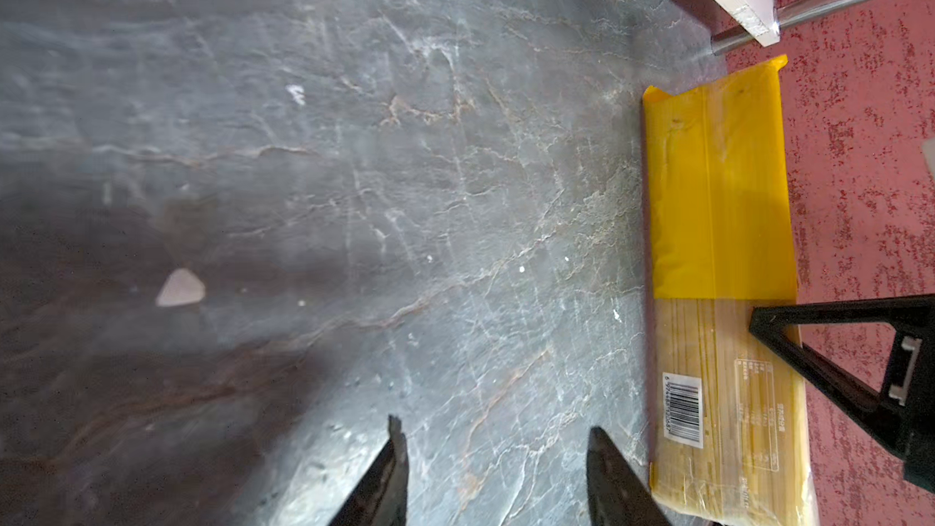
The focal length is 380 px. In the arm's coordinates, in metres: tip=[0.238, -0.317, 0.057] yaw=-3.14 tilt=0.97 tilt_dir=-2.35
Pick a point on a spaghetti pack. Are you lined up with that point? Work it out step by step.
Spaghetti pack: at (719, 195)
Where the gripper would land if lowered straight down: (392, 415)
Offset right in the image ≈ 0.204 m
Offset up in the image ≈ 0.099 m
Image right, in the arm's axes = (cos(yaw), sin(yaw)) = (cos(-3.14), sin(-3.14)) = (-1.000, -0.002)
Image up, in the arm's axes = (-sin(yaw), cos(yaw)) = (0.002, -1.000)
Move = offset right · image right + offset up · image up = 0.204 · (-1.000, -0.002) + 0.099 · (0.002, -1.000) = (-0.204, -0.099) m
Goal = tip + move = (0.238, -0.317) + (-0.204, -0.099) = (0.034, -0.416) m
Distance to move = √((-0.204)² + (-0.099)²) = 0.227 m
Lined up (within 0.02 m)? 0.227 ≥ 0.02, so no
